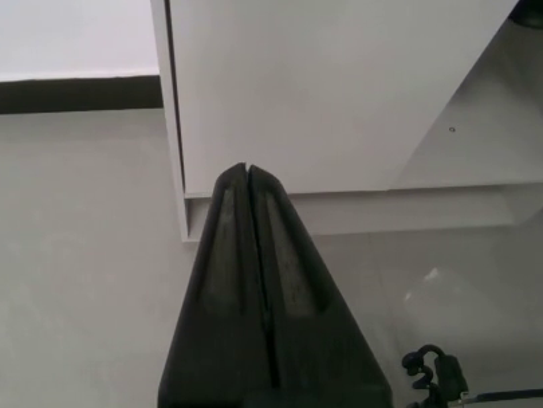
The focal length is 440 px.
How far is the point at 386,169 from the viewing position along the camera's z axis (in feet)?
1.751

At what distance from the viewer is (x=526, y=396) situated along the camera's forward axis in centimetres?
62.1

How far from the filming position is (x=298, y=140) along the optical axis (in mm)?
467

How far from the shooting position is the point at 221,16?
12.94 inches

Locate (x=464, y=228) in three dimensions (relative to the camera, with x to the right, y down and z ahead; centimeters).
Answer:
(30.0, 3.9, 73.7)

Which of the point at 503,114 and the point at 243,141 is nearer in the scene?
the point at 243,141

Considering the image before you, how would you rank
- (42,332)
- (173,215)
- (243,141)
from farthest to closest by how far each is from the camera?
(173,215) → (42,332) → (243,141)

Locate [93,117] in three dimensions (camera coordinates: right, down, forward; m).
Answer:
(-0.312, -0.152, 0.731)

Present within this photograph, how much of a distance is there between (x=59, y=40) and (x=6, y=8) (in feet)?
0.269

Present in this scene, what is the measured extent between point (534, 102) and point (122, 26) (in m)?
0.595

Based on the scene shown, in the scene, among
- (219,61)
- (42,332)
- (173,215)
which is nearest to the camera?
(219,61)

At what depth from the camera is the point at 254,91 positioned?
1.314 feet

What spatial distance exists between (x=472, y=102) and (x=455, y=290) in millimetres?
270

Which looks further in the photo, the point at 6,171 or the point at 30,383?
the point at 6,171

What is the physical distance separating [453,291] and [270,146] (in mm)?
388

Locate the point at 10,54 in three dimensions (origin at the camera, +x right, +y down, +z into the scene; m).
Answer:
(-0.401, -0.231, 0.621)

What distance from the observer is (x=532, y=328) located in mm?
673

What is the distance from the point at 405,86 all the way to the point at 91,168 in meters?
0.493

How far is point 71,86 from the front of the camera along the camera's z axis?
68.7cm

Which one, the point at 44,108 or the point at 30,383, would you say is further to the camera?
the point at 44,108

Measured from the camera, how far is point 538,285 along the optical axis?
0.707 m

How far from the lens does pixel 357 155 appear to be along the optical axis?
50.2cm

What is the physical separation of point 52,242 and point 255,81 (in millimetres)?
418
